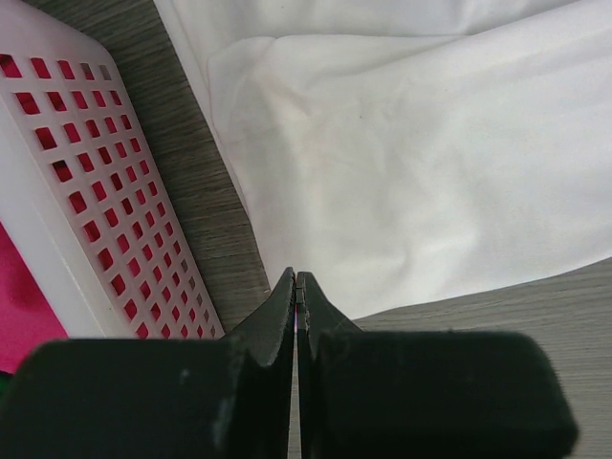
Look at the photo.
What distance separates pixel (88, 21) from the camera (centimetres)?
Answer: 17.2 centimetres.
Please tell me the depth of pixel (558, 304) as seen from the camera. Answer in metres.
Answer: 0.179 metres.
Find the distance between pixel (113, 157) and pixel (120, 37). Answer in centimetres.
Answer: 6.6 centimetres.
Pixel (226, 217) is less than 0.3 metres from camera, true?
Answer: Yes.
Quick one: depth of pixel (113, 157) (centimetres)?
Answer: 14.8 centimetres.
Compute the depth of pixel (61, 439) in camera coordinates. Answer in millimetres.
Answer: 29 millimetres.
